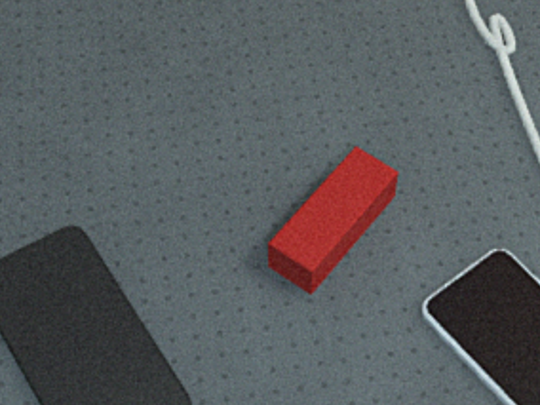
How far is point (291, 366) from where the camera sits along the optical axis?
2.300 ft

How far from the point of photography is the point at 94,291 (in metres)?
0.72

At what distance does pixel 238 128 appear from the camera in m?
0.80

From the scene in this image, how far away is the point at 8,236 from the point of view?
29.64 inches

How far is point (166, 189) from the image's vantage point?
2.530ft

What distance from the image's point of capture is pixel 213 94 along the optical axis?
2.669ft

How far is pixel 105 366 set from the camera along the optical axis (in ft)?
2.28
